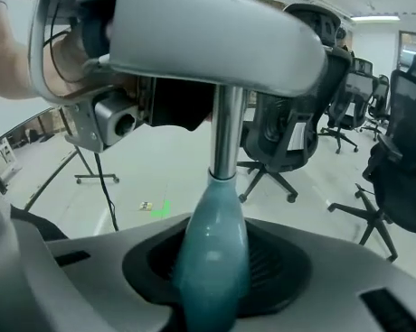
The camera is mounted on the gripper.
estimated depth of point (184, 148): 1.7 m
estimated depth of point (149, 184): 1.2 m
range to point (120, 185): 1.2 m
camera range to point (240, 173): 1.3 m
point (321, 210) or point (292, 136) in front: point (292, 136)
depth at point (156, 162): 1.5 m
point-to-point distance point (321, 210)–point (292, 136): 0.7 m
